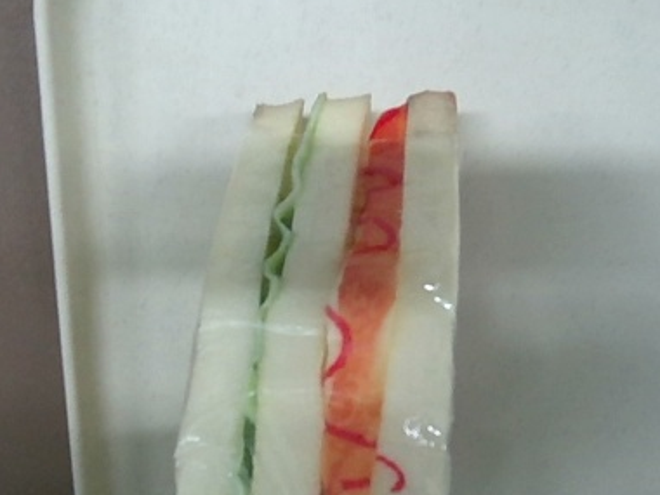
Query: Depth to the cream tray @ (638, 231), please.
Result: around 190 mm
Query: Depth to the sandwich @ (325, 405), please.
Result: around 111 mm
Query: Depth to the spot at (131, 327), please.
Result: around 198 mm
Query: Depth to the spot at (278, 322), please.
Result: around 119 mm
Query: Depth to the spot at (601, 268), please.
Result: around 192 mm
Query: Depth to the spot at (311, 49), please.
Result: around 180 mm
